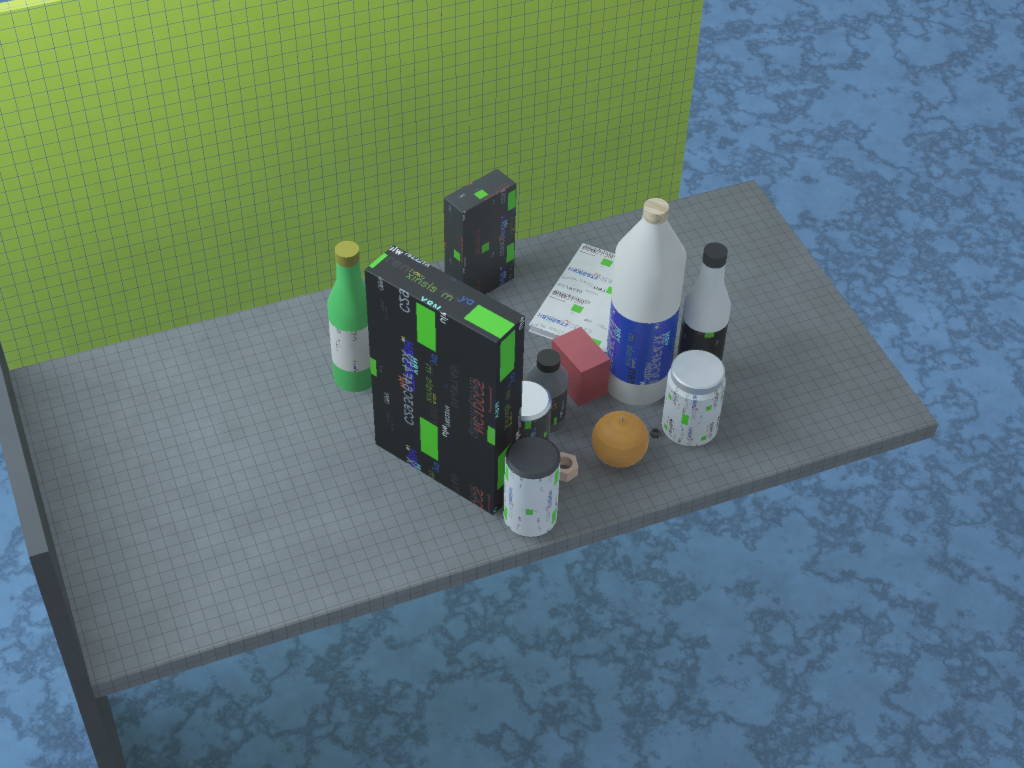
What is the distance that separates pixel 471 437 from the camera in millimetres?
1968

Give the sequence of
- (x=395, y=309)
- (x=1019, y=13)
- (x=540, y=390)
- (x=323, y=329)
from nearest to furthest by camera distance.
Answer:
(x=395, y=309), (x=540, y=390), (x=323, y=329), (x=1019, y=13)

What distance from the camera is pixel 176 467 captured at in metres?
2.089

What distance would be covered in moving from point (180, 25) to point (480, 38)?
0.449 metres

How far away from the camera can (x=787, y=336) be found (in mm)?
2268

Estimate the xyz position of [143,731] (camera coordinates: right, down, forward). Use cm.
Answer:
(-62.3, 58.7, 277.8)

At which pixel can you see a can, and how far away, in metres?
[531, 486], 1.948 metres

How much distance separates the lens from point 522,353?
6.195ft

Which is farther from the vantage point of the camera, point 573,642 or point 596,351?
point 573,642

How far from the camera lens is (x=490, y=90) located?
248.5 cm

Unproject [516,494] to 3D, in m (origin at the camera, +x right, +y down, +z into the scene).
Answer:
(0.005, 0.132, 1.968)

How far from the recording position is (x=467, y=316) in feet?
6.046

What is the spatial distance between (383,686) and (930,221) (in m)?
1.688

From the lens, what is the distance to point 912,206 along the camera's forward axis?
372.2cm

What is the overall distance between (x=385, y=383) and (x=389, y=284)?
0.584 feet

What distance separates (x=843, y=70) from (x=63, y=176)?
2.328 meters

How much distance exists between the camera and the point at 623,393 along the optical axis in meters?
2.167

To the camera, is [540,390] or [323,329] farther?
[323,329]
